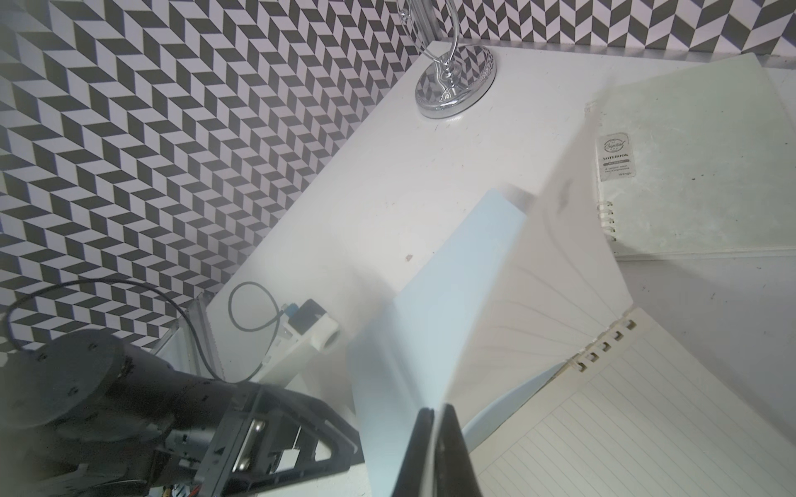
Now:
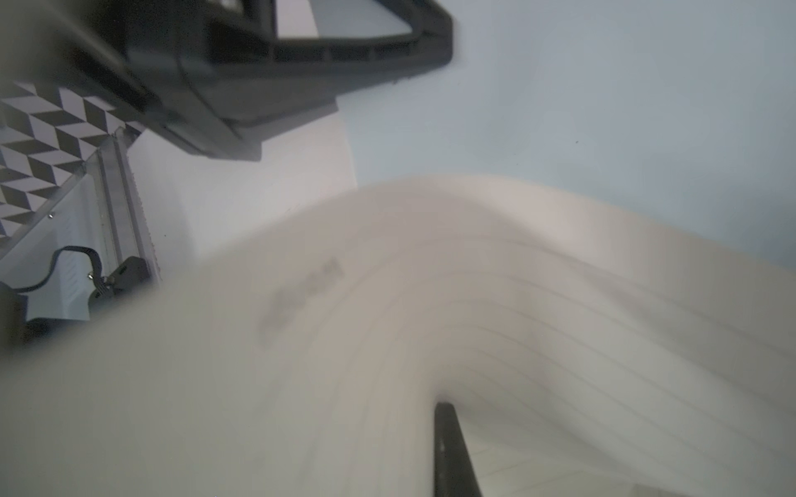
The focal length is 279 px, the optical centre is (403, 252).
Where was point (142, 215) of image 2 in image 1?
[209, 339]
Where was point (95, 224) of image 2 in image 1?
[179, 350]
